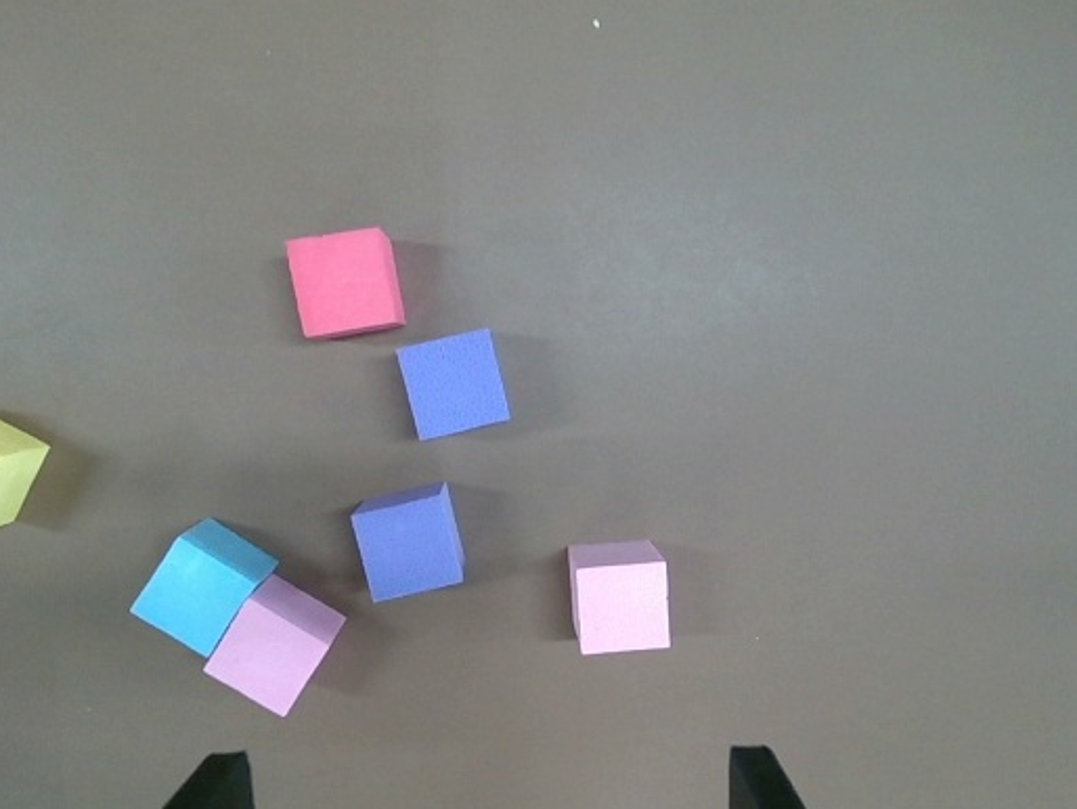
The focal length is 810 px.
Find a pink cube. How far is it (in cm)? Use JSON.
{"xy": [617, 579], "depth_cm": 53.9}
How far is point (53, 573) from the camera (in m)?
0.58
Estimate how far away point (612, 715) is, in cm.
61.6
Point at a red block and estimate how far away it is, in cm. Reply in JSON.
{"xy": [342, 271], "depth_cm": 50.4}
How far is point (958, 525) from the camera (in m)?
0.61
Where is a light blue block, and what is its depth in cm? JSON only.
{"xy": [212, 569], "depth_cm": 52.8}
